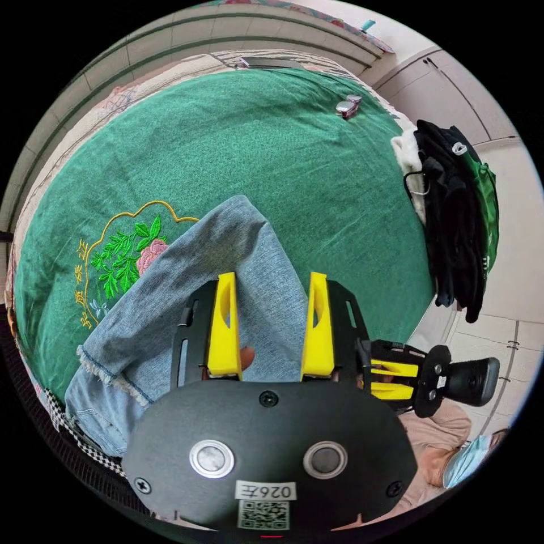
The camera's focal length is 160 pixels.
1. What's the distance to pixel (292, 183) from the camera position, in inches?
Its depth is about 8.3 inches.
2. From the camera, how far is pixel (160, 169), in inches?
About 6.3 inches from the camera.
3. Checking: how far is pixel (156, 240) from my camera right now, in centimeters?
Somewhere near 17.0 centimeters.
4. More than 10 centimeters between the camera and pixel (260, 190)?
Yes
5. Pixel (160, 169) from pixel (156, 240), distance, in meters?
Looks like 0.106 meters.
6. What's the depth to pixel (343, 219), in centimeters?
It's about 24.1 centimeters away.
